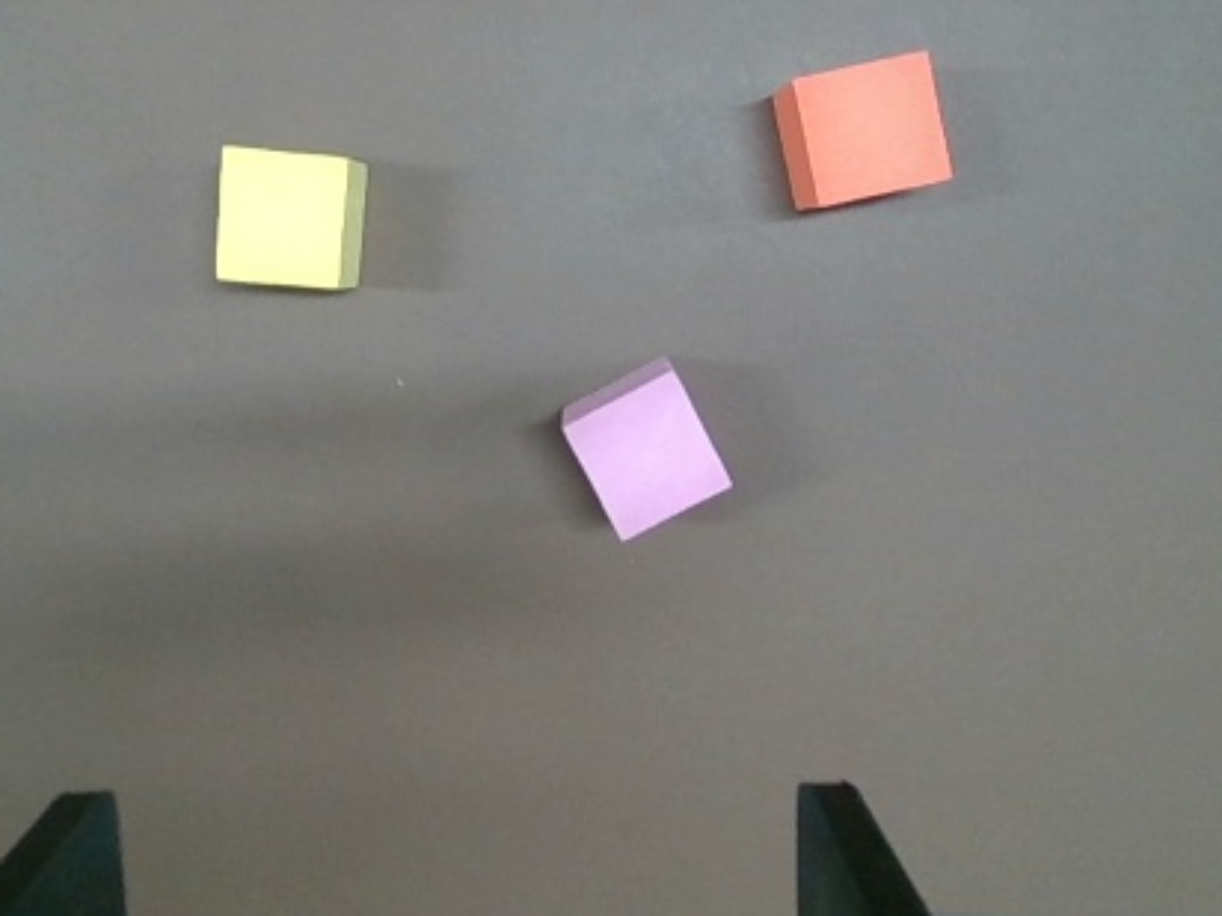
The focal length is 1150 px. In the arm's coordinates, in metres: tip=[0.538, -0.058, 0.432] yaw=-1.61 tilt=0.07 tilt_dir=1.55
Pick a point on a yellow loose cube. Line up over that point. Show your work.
Yellow loose cube: pixel (289, 214)
Going straight down, the gripper lands at: (565, 395)
Offset right in the image ≈ -0.125 m
Offset up in the image ≈ 0.093 m
Image right, in the arm's axes = (cos(yaw), sin(yaw)) = (cos(-1.61), sin(-1.61)) = (-0.039, -0.999)
Image up, in the arm's axes = (-sin(yaw), cos(yaw)) = (0.999, -0.039)
Move = offset right · image right + offset up · image up = -0.125 · (-0.039, -0.999) + 0.093 · (0.999, -0.039) = (0.098, 0.121) m
Goal = tip + move = (0.538, -0.058) + (0.098, 0.121) = (0.636, 0.063) m
Distance to move = √(0.098² + 0.121²) = 0.156 m
Lined up before moving (within 0.02 m)? 0.156 ≥ 0.02, so no
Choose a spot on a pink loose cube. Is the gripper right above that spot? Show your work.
Pink loose cube: pixel (648, 446)
Going straight down, the gripper lands at: (565, 395)
Offset right in the image ≈ 0.041 m
Offset up in the image ≈ -0.016 m
Image right, in the arm's axes = (cos(yaw), sin(yaw)) = (cos(-1.61), sin(-1.61)) = (-0.039, -0.999)
Image up, in the arm's axes = (-sin(yaw), cos(yaw)) = (0.999, -0.039)
Move = offset right · image right + offset up · image up = 0.041 · (-0.039, -0.999) + (-0.016) · (0.999, -0.039) = (-0.018, -0.040) m
Goal = tip + move = (0.538, -0.058) + (-0.018, -0.040) = (0.520, -0.098) m
Distance to move = √((-0.018)² + (-0.040)²) = 0.044 m
Lined up (within 0.02 m)? 0.044 ≥ 0.02, so no
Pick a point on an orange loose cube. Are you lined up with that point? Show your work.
Orange loose cube: pixel (864, 134)
Going straight down, the gripper lands at: (565, 395)
Offset right in the image ≈ 0.137 m
Offset up in the image ≈ 0.125 m
Image right, in the arm's axes = (cos(yaw), sin(yaw)) = (cos(-1.61), sin(-1.61)) = (-0.039, -0.999)
Image up, in the arm's axes = (-sin(yaw), cos(yaw)) = (0.999, -0.039)
Move = offset right · image right + offset up · image up = 0.137 · (-0.039, -0.999) + 0.125 · (0.999, -0.039) = (0.120, -0.142) m
Goal = tip + move = (0.538, -0.058) + (0.120, -0.142) = (0.658, -0.200) m
Distance to move = √(0.120² + (-0.142)²) = 0.186 m
Lined up (within 0.02 m)? 0.186 ≥ 0.02, so no
